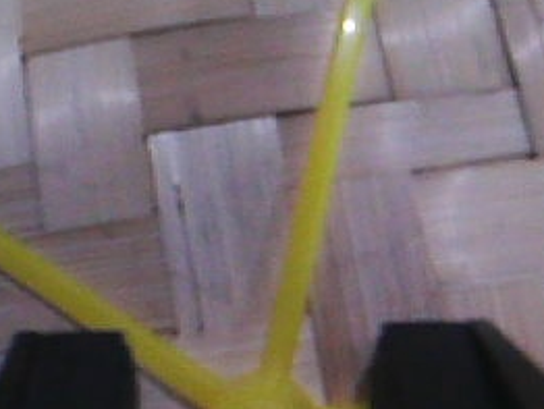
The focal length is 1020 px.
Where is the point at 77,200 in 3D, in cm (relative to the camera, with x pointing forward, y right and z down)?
(13.2, -2.5, -0.1)

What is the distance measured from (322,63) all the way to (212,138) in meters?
0.018

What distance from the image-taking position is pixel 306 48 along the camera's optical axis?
136mm

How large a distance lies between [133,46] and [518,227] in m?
0.056

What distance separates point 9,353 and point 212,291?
1.23 inches

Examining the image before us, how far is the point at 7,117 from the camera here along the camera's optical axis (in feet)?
0.443

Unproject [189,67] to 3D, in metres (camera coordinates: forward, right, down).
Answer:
(0.135, -0.011, -0.018)

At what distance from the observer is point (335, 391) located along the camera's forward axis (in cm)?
12.9

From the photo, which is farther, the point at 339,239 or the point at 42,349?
the point at 339,239

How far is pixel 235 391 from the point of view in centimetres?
12.5

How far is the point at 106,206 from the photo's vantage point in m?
0.132

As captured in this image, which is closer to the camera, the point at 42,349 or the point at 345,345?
the point at 42,349

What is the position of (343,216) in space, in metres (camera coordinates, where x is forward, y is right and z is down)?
(0.132, 0.009, 0.002)

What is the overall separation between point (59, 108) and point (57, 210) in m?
0.014

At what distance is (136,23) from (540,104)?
5.5cm

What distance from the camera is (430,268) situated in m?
0.132

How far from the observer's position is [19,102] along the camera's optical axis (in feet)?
0.444

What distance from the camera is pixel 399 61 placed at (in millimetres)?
137

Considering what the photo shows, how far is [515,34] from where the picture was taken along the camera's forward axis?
0.457 feet

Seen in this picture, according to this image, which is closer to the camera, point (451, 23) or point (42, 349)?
point (42, 349)
